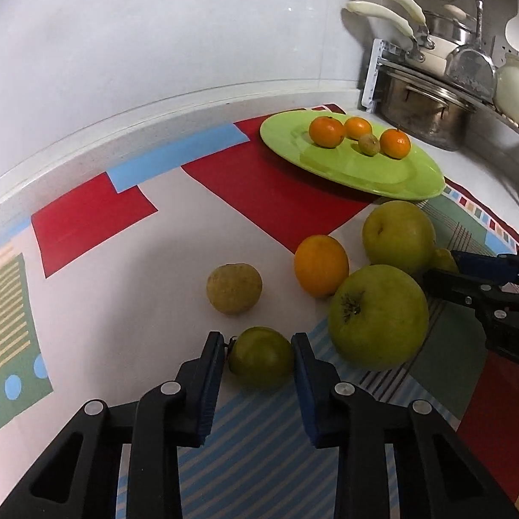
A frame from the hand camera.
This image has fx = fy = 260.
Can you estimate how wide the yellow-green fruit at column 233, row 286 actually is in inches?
~1.1 in
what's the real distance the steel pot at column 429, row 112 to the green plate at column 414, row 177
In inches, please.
~8.8 in
